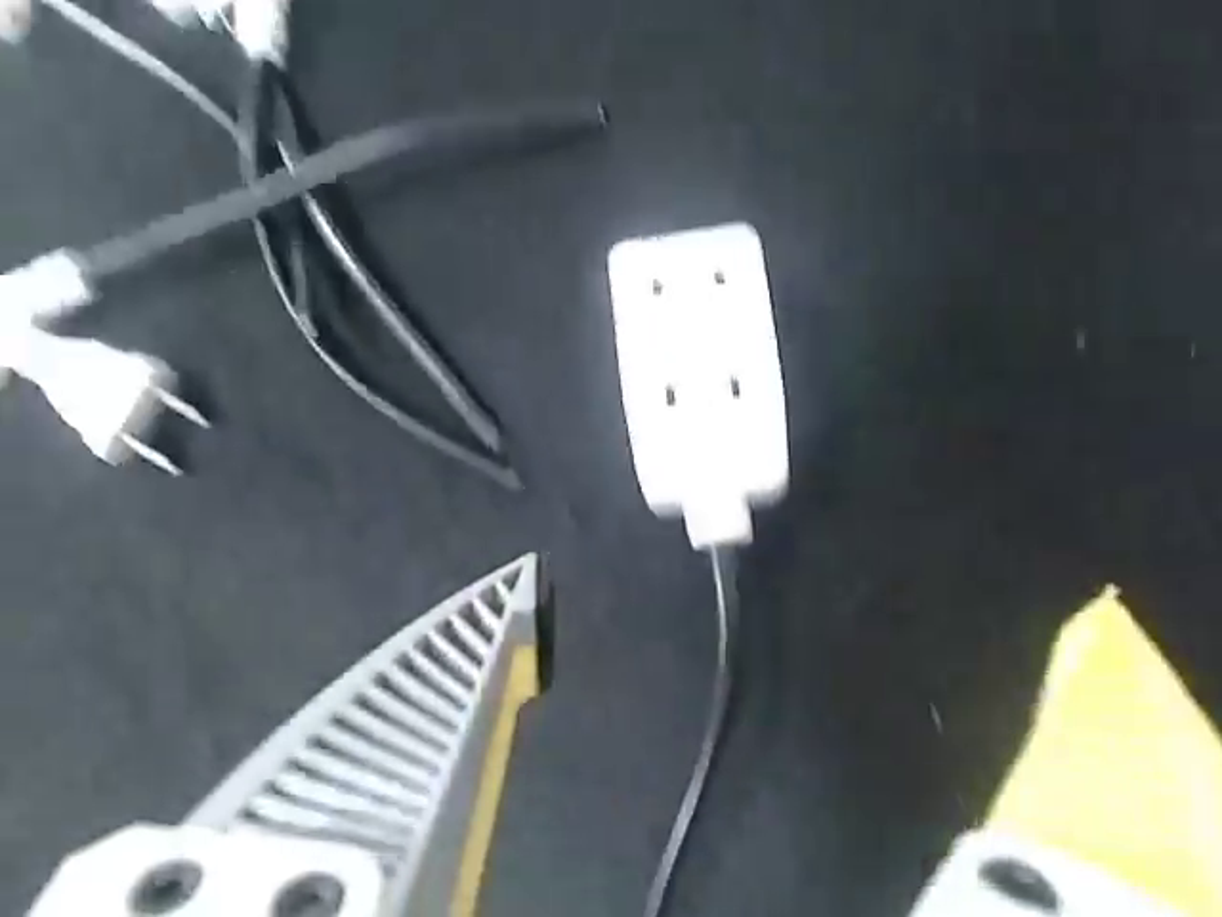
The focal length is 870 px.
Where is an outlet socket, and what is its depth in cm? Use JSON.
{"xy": [695, 365], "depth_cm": 15.9}
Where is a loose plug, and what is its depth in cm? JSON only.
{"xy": [111, 398], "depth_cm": 20.2}
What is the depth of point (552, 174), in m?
0.201
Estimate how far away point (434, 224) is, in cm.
20.4
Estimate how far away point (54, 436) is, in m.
0.215
